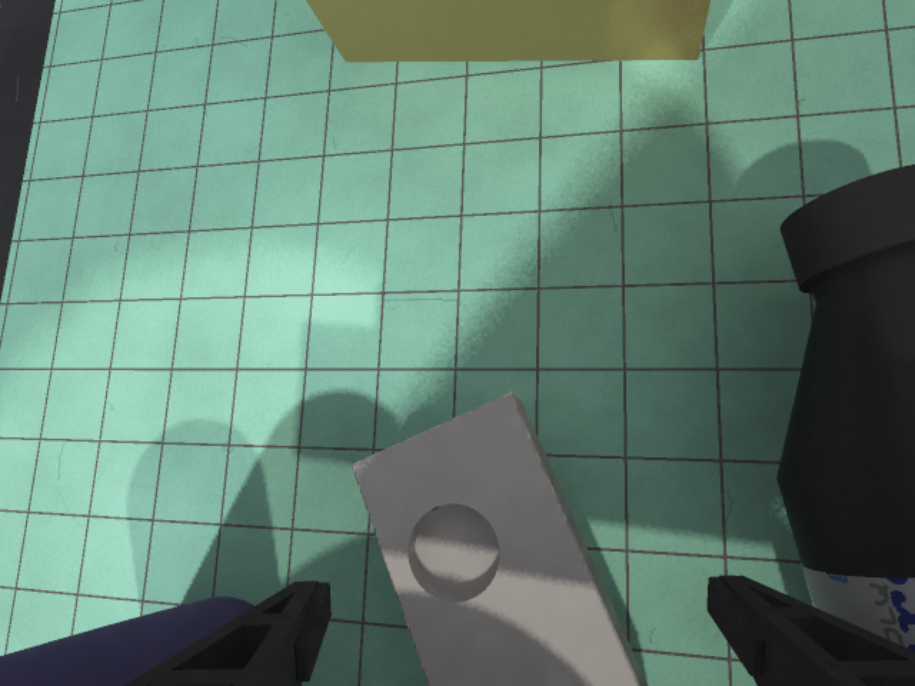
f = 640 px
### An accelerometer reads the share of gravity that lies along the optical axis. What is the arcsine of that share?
72 degrees

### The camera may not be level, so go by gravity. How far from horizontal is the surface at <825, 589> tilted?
79 degrees

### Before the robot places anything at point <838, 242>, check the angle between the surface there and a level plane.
45 degrees

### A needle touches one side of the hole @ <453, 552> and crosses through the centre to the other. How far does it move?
2 cm

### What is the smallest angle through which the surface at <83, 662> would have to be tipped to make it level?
90 degrees

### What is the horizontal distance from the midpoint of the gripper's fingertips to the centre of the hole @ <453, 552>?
2 cm

